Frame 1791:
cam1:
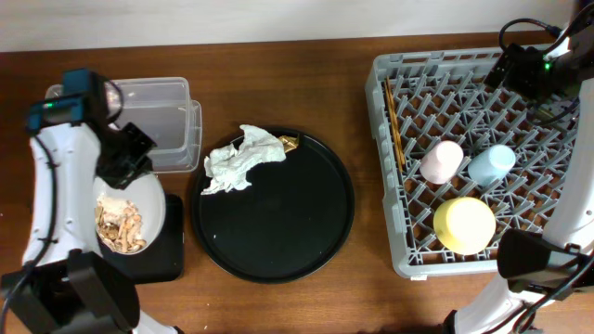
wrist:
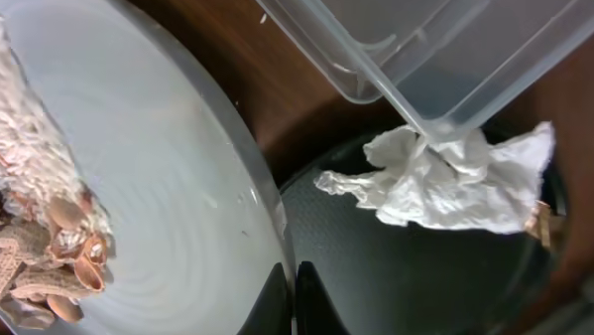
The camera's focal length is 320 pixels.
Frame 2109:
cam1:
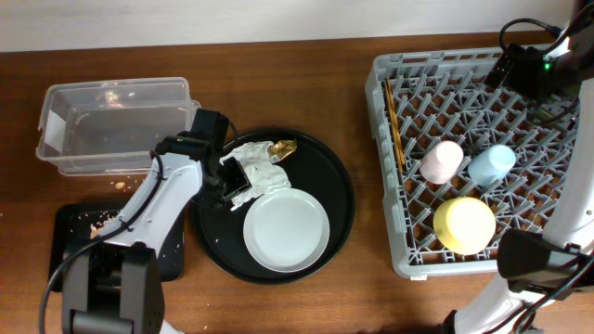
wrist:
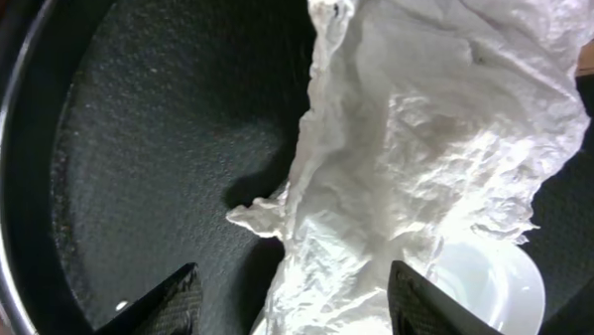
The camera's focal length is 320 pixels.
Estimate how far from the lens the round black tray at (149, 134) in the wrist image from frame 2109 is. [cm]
It's 12.8 centimetres away.
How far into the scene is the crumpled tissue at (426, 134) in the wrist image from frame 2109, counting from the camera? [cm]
It's roughly 8.5 centimetres from the lens.
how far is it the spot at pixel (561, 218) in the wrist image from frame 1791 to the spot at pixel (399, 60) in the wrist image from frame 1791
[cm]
Roughly 26.0 centimetres.
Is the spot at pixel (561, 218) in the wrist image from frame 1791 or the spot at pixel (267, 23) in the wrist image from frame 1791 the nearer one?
Should be the spot at pixel (267, 23) in the wrist image from frame 1791.
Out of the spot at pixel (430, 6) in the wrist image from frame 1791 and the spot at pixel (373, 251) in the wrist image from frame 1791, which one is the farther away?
The farther one is the spot at pixel (373, 251) in the wrist image from frame 1791.
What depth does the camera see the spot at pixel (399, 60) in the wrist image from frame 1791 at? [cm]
Roughly 23.4 centimetres from the viewpoint.
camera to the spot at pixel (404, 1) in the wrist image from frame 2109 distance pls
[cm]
Estimated at 9.2 centimetres.
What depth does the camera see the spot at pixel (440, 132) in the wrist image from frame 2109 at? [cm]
Roughly 8.4 centimetres from the viewpoint.
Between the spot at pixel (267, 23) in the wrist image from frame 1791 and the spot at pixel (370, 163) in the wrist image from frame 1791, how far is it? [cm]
I'd say 13.2 centimetres.
